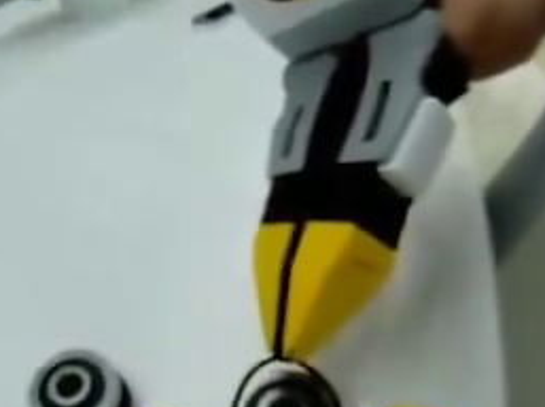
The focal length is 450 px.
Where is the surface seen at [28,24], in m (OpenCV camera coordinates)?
(-0.493, -0.364, 0.767)

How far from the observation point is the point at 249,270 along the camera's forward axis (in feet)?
0.77

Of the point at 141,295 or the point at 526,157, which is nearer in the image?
the point at 141,295

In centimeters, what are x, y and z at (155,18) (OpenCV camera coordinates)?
(-18.5, -29.5, 65.8)

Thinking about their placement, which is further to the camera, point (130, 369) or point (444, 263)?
point (444, 263)

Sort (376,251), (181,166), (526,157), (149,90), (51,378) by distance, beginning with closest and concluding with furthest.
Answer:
(376,251) → (51,378) → (526,157) → (181,166) → (149,90)

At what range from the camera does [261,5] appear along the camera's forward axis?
0.17 m

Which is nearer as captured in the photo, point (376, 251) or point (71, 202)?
point (376, 251)

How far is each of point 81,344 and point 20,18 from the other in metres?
0.94

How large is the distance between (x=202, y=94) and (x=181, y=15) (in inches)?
12.52

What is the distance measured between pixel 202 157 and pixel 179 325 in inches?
5.74

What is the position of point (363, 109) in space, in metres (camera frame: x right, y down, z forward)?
(0.032, -0.033, 0.155)

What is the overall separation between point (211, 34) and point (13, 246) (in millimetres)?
397

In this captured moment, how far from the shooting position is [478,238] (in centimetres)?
24.6

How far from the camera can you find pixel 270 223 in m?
0.17

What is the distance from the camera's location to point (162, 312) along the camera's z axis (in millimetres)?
214

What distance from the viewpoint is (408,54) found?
0.15 m

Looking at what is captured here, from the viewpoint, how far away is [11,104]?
1.432ft

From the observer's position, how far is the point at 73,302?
0.22 meters

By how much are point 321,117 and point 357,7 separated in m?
0.05

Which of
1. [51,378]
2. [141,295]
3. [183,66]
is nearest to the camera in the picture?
[51,378]

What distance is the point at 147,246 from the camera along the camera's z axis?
0.823ft

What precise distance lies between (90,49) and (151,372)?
1.662ft
